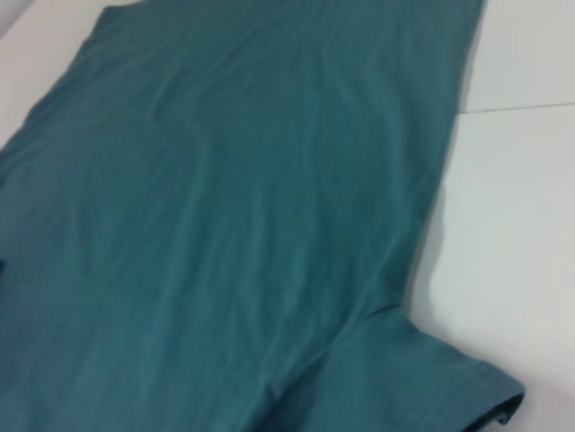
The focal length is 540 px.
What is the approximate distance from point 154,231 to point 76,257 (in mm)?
77

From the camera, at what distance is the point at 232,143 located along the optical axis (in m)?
0.47

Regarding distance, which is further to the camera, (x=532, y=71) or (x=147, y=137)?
(x=147, y=137)

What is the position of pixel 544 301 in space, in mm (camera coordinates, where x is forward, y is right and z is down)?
(281, 128, 42)

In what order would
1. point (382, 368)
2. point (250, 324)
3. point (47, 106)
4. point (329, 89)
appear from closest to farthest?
point (382, 368), point (250, 324), point (329, 89), point (47, 106)

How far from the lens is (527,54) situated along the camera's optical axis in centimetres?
39.1

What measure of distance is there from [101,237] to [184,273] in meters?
0.11

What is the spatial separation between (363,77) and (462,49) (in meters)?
0.08

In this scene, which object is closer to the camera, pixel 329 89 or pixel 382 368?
pixel 382 368

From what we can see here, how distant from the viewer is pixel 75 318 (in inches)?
16.51

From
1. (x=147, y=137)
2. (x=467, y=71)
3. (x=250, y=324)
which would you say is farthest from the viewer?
(x=147, y=137)

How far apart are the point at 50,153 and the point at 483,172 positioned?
1.514ft

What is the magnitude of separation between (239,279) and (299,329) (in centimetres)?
7.3

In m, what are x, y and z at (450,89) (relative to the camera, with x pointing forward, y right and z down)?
(0.401, 0.115, -0.094)

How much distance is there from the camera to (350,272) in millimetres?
329

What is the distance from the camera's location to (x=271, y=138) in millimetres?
454

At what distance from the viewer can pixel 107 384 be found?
36.7 centimetres

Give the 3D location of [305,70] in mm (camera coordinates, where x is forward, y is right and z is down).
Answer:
(494, 12, -134)

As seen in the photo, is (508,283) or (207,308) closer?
(508,283)

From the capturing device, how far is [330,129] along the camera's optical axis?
0.43m

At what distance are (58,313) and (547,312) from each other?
349mm

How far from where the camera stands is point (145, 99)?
584 millimetres

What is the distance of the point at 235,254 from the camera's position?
1.275ft
